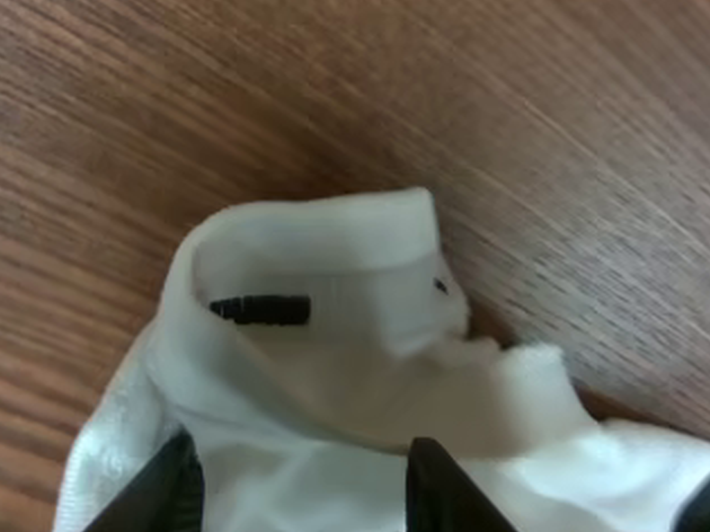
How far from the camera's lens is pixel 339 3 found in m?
0.115

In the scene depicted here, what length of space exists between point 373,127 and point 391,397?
0.049 metres

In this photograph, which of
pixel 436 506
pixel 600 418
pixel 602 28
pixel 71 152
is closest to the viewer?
pixel 436 506

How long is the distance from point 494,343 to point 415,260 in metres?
0.031

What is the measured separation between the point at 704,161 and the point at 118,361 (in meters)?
0.124

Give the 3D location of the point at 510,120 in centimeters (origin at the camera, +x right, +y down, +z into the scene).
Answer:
(2.8, -2.7, 13.5)

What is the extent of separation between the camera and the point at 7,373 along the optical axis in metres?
0.118

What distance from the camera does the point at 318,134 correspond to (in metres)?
0.122

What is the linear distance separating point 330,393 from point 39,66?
0.071 meters

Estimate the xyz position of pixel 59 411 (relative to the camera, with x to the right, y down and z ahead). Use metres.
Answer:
(-0.050, 0.025, 0.124)

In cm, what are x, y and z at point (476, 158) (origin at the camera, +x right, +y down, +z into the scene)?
(2.2, -2.0, 13.5)

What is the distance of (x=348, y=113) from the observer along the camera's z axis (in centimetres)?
12.3

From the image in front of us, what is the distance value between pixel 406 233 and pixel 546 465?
6.3 centimetres

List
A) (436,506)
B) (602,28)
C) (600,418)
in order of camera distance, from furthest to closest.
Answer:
(600,418) → (602,28) → (436,506)

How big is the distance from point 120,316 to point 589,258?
0.094 meters

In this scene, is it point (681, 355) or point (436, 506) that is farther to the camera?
point (681, 355)

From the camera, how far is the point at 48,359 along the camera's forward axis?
0.119 m

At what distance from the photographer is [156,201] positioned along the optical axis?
0.116m

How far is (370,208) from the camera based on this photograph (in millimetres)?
125

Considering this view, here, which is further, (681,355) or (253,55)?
(681,355)

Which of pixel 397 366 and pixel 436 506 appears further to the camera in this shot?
pixel 397 366

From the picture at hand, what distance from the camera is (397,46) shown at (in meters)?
0.121

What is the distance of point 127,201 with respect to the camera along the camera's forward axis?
11.4 cm
